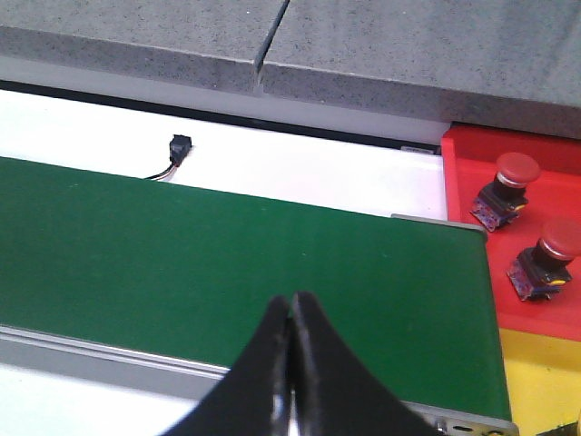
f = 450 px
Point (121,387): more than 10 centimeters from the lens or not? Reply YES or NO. YES
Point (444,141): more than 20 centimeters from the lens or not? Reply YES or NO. YES
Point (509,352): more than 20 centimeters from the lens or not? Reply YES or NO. YES
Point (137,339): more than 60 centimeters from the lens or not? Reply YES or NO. NO
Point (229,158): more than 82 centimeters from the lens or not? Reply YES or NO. NO
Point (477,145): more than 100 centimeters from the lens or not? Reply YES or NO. NO
